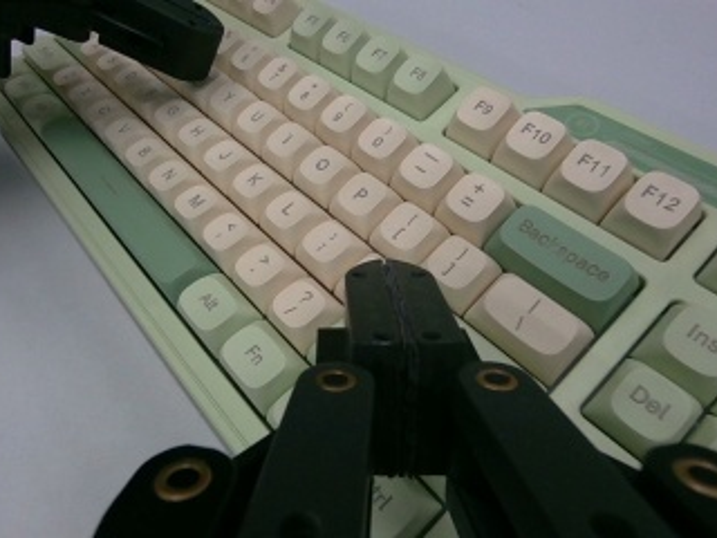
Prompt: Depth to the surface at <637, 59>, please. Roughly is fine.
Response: 0.21m.

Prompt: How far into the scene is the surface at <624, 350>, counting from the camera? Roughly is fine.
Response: 0.12m.

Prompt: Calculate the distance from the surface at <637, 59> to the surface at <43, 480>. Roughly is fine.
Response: 0.27m.

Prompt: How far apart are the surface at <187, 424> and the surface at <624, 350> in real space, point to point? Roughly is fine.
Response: 0.13m.

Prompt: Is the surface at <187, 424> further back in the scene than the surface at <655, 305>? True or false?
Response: True.

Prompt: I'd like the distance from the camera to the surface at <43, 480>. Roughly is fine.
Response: 0.15m.

